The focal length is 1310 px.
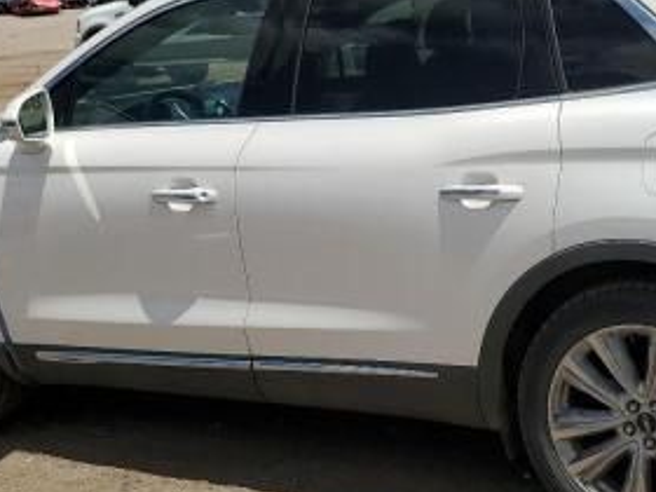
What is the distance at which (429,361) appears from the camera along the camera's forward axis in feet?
13.0

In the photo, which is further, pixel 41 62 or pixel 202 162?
pixel 41 62

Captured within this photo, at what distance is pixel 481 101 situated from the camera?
3853 millimetres

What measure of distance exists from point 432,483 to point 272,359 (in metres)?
0.71

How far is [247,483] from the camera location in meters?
4.64

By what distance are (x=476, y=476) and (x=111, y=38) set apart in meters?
2.00

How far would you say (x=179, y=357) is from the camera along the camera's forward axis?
4557 millimetres

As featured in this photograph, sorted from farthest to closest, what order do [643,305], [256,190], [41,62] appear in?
[41,62] > [256,190] > [643,305]

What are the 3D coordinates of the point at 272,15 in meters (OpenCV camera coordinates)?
(-0.18, -0.76, 4.37)

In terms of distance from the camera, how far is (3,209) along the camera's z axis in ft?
16.1

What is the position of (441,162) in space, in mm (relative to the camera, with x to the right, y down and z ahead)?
(335, -245, 3845)

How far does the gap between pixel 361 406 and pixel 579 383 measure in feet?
2.62

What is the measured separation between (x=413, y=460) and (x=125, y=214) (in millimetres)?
1327

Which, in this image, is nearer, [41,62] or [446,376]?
[446,376]

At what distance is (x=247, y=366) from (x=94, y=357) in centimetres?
68

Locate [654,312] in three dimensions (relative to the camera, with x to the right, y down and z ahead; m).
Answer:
(0.89, 0.18, 3.51)

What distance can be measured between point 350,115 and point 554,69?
0.70 meters

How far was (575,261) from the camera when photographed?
3587mm

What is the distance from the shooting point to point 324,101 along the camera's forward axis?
166 inches

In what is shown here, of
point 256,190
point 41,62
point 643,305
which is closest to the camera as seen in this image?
point 643,305

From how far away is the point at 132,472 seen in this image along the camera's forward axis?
489cm

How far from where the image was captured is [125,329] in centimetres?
465
